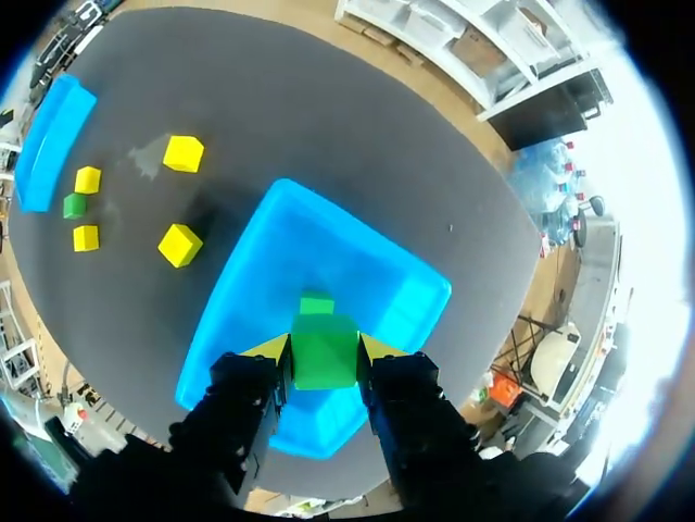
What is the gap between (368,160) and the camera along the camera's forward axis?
22.8cm

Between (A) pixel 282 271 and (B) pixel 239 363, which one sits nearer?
(B) pixel 239 363

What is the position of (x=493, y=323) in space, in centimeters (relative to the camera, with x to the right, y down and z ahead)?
(23.8, 10.4, 27.1)

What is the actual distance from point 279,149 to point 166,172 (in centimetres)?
13.4

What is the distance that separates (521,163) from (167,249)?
1676 mm

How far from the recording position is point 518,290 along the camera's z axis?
0.902ft

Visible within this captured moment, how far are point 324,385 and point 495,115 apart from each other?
1619 mm

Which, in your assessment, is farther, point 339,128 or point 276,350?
point 339,128

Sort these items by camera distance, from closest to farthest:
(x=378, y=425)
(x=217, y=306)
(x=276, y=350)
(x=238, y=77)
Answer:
(x=378, y=425), (x=276, y=350), (x=217, y=306), (x=238, y=77)

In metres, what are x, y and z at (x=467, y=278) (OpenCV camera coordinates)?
(0.170, 0.032, 0.256)

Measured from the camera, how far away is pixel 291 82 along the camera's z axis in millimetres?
208

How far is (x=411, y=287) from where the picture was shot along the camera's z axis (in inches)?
8.94

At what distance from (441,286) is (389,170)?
133mm

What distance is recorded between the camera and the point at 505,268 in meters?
0.27

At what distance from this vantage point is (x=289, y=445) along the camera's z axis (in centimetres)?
16.6

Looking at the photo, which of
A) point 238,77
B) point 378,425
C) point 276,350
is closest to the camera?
point 378,425

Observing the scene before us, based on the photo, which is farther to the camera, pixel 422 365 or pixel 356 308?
pixel 356 308

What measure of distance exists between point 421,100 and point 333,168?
0.16 metres

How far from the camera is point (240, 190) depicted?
21.2cm

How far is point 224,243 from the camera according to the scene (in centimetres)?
21.3

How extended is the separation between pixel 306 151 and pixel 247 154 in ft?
0.20

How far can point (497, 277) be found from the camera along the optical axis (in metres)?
0.27

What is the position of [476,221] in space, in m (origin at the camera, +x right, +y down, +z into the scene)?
(0.182, -0.042, 0.252)
